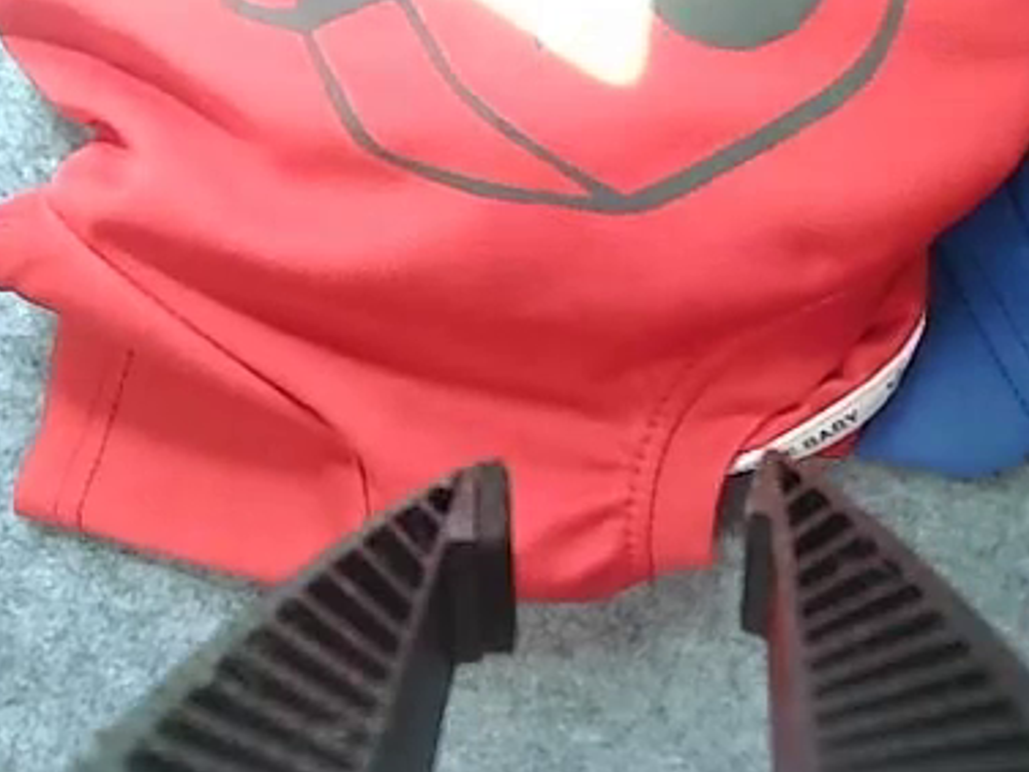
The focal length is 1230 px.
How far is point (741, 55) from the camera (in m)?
0.221
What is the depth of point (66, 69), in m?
0.259
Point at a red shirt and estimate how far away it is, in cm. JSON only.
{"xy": [530, 263], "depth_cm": 21.8}
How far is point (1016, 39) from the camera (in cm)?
21.5
